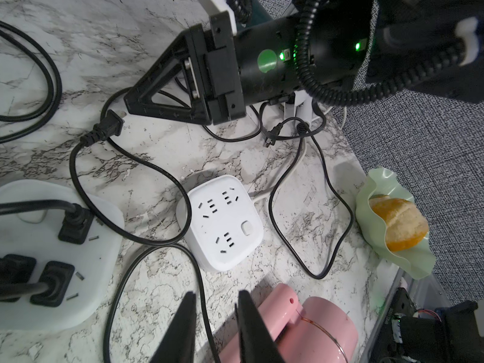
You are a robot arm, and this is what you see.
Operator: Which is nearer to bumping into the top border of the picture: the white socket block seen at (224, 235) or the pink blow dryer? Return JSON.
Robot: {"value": "the white socket block"}
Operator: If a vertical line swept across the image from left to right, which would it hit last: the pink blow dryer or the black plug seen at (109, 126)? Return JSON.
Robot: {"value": "the pink blow dryer"}
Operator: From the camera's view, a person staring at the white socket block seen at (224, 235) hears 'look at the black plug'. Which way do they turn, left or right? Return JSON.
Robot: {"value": "left"}
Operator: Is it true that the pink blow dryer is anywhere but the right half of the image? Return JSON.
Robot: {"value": "no"}
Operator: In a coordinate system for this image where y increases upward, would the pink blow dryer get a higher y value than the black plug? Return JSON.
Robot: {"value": "no"}
